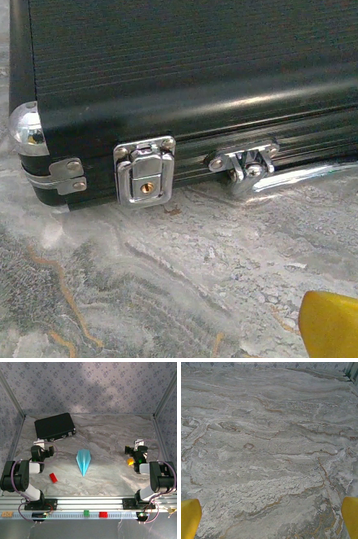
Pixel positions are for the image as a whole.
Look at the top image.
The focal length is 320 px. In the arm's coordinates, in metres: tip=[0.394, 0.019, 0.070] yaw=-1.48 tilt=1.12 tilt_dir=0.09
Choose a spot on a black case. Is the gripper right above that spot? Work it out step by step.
Black case: pixel (194, 77)
Where the gripper would land: (138, 352)
Gap right in the image ≈ 0.024 m
Gap up in the image ≈ 0.091 m
Image right, in the arm's axes = (cos(yaw), sin(yaw)) = (cos(-1.48), sin(-1.48)) = (0.091, -0.996)
Image up, in the arm's axes = (-sin(yaw), cos(yaw)) = (0.996, 0.091)
Move = gap right × image right + gap up × image up = 0.024 × (0.091, -0.996) + 0.091 × (0.996, 0.091) = (0.093, -0.016) m
New position = tip + move = (0.394, 0.019) + (0.093, -0.016) = (0.487, 0.003) m
Distance to move = √(0.093² + (-0.016)²) = 0.094 m
Lined up (within 0.02 m)? 0.094 ≥ 0.02, so no
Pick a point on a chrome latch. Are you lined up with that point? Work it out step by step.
Chrome latch: pixel (145, 172)
Where the gripper would land: (138, 352)
Gap right in the image ≈ 0.004 m
Gap up in the image ≈ 0.064 m
Image right, in the arm's axes = (cos(yaw), sin(yaw)) = (cos(-1.48), sin(-1.48)) = (0.091, -0.996)
Image up, in the arm's axes = (-sin(yaw), cos(yaw)) = (0.996, 0.091)
Move = gap right × image right + gap up × image up = 0.004 × (0.091, -0.996) + 0.064 × (0.996, 0.091) = (0.064, 0.002) m
New position = tip + move = (0.394, 0.019) + (0.064, 0.002) = (0.458, 0.021) m
Distance to move = √(0.064² + 0.002²) = 0.064 m
Lined up (within 0.02 m)? 0.064 ≥ 0.02, so no
